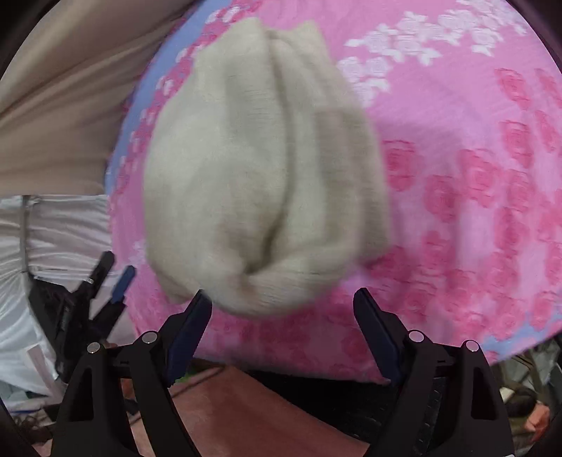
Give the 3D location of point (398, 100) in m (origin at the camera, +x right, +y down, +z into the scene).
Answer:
(0.084, -0.097, 0.115)

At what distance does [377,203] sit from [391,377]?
9.7 cm

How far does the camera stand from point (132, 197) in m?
0.441

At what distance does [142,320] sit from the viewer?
20.23 inches

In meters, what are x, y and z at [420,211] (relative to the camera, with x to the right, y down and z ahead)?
(0.090, -0.016, 0.119)

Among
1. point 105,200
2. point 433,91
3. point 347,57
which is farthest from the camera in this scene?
point 105,200

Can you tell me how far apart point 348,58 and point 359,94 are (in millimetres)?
40

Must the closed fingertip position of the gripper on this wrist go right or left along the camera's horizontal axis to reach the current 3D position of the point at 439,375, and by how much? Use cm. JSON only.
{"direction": "right", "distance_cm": 6.0}

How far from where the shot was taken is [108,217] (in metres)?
0.712

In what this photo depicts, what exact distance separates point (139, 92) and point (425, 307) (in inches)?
31.40

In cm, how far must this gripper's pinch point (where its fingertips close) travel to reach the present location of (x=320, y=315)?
5.7

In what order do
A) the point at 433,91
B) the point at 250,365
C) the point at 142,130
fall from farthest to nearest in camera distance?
the point at 142,130
the point at 250,365
the point at 433,91

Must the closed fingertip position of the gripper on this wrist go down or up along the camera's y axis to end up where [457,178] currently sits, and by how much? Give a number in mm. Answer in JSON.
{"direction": "up", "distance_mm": 74}

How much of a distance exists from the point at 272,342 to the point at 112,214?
0.774 meters

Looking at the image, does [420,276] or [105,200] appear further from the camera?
[105,200]

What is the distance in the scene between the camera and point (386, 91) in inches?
4.67

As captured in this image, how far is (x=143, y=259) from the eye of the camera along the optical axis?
16.74 inches

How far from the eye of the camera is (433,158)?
109mm

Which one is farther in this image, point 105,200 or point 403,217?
point 105,200

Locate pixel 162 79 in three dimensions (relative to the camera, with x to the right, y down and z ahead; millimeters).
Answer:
(-250, -332, 319)

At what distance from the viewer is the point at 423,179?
115 millimetres

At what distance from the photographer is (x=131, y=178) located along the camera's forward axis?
446 mm

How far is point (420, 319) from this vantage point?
0.388 ft

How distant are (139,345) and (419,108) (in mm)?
202

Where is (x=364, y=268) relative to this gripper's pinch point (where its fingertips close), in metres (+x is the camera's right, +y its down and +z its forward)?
(0.058, -0.014, 0.016)

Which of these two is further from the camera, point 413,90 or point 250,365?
point 250,365

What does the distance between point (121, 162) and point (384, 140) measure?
72.1 centimetres
